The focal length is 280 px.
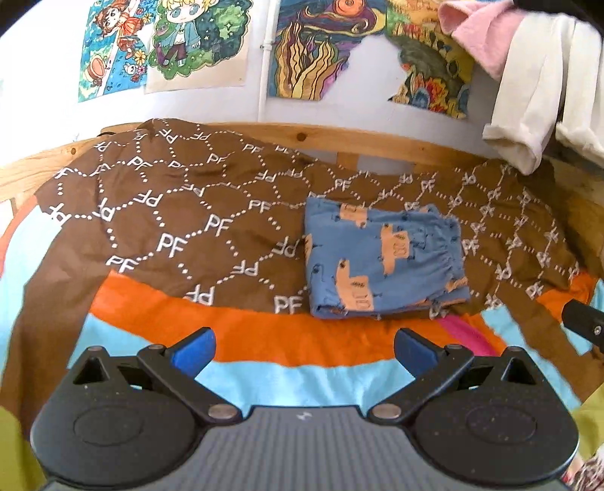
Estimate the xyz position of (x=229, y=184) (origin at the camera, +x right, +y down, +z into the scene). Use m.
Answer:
(-0.121, -0.123, 0.424)

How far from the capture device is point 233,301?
30.3 cm

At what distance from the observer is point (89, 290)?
20.2 cm

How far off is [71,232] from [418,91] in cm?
75.2

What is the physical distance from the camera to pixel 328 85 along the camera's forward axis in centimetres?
56.1

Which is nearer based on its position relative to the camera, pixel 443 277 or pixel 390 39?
pixel 443 277

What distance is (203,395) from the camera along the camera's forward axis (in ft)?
0.216

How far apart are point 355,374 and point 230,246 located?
219mm

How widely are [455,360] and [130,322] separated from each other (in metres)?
0.251

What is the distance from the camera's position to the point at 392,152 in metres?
0.580

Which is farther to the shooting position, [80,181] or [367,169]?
[367,169]

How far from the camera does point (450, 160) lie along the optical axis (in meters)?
0.583

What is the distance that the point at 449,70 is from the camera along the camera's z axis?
1.747 ft

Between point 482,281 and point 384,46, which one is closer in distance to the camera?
point 482,281

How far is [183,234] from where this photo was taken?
0.319 meters

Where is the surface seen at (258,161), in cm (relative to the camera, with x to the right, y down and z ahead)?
(-8.3, -17.5, 46.4)

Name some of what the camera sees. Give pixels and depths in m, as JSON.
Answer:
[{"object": "blue pants", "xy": [381, 261], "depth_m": 0.340}, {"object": "wooden bed rail", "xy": [340, 140], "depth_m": 0.565}]

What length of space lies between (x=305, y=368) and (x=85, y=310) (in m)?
0.212
